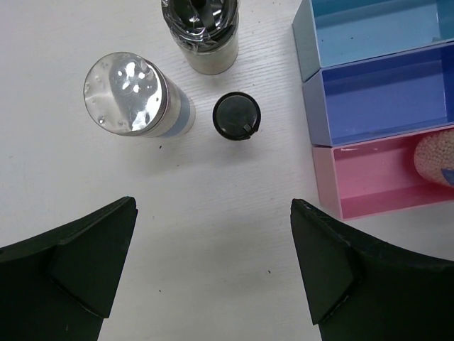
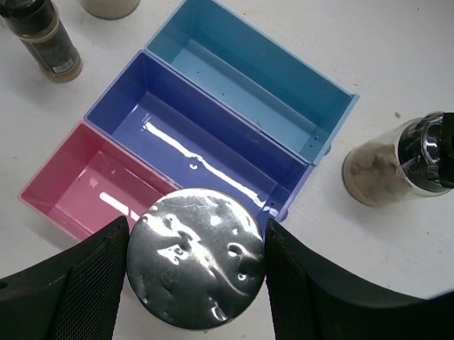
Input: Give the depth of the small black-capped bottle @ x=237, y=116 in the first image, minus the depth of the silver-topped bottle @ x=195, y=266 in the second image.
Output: 102 millimetres
